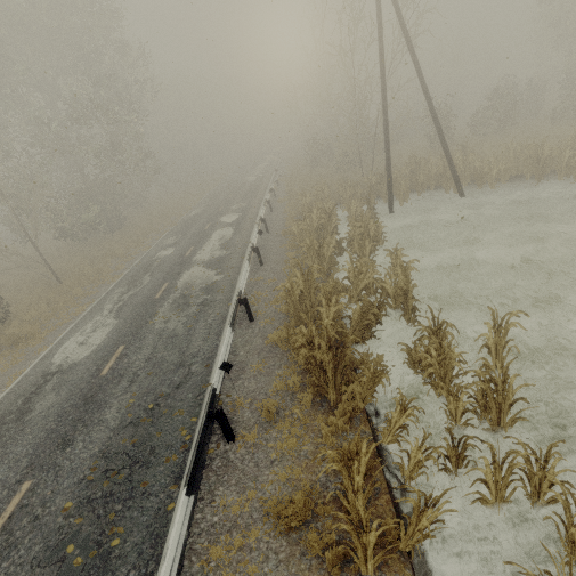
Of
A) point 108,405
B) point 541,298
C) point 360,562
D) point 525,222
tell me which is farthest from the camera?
point 525,222

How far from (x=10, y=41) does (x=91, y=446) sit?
29322 millimetres

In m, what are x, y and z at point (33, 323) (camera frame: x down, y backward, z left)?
(1.64, -17.05, 11.62)

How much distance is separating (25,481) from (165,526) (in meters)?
3.87

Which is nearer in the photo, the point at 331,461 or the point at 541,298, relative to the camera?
the point at 331,461

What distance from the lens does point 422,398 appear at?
8224 mm

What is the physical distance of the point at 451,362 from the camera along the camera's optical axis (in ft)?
23.6

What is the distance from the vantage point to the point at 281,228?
21515 mm

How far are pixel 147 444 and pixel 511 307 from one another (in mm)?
10231

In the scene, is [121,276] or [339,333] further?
[121,276]

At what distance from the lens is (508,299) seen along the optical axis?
1072cm

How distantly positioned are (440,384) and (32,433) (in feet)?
32.3

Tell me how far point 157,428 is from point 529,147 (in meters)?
20.7

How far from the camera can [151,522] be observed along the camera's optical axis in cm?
630

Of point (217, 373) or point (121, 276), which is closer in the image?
point (217, 373)

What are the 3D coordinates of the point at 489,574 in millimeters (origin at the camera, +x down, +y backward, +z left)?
(4097, -5025, -2894)

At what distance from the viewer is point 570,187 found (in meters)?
16.8

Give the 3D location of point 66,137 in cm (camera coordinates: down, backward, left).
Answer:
(-1139, -2854, 1673)

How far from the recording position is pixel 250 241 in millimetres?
20134

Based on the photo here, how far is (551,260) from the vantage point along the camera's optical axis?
11963 millimetres

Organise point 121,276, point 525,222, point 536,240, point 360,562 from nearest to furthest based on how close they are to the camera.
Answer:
1. point 360,562
2. point 536,240
3. point 525,222
4. point 121,276

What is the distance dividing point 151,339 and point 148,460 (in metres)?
5.39

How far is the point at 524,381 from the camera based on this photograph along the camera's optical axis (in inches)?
312
